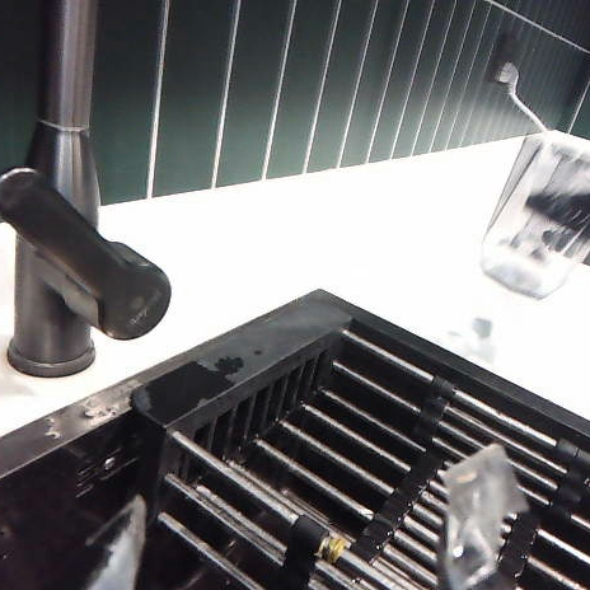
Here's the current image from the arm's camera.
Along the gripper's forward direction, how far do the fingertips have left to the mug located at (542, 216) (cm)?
31.5 centimeters.
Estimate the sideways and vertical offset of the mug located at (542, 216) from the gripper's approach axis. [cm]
14.5 centimeters to the right, 6.0 centimeters down.
